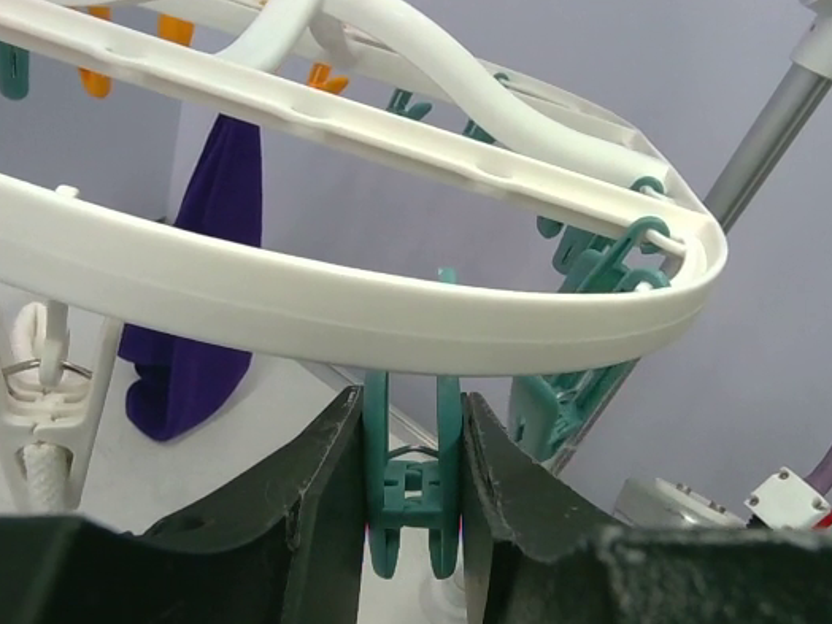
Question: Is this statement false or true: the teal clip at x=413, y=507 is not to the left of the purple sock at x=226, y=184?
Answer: true

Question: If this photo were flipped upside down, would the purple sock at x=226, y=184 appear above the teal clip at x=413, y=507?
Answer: no

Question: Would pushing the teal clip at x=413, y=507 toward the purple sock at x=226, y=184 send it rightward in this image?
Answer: no

